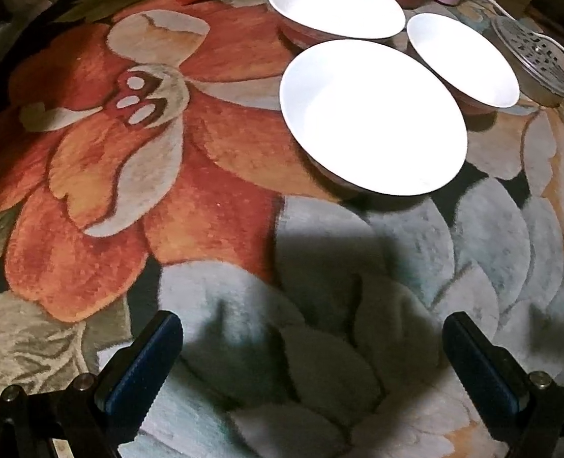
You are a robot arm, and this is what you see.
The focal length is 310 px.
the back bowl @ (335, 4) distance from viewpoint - 8.8 inches.
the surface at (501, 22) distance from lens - 9.8 inches.
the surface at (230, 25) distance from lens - 9.4 inches.
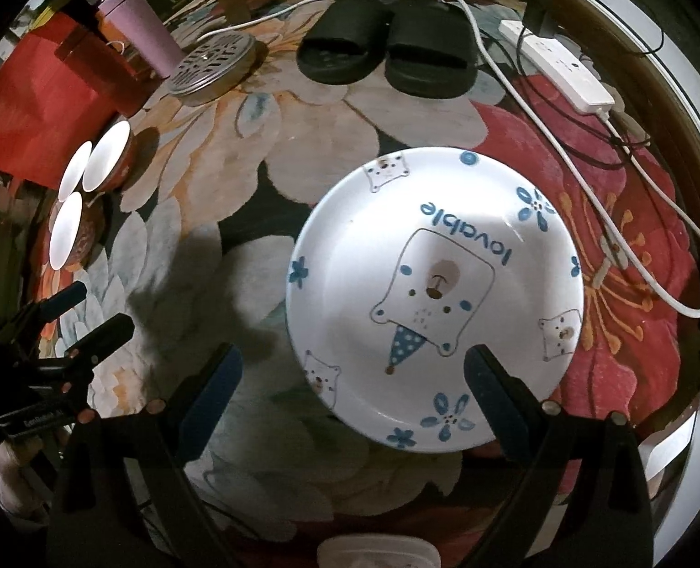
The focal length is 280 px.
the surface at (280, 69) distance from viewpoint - 10.4 inches.
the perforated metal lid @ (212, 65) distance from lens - 9.4 inches.
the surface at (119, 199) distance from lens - 10.7 inches.
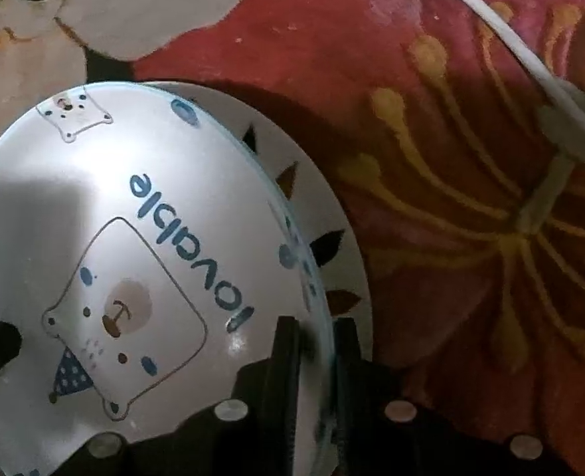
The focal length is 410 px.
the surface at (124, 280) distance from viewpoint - 6.0 inches.
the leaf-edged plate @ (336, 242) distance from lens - 5.2 inches.
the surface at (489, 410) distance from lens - 5.5 inches.
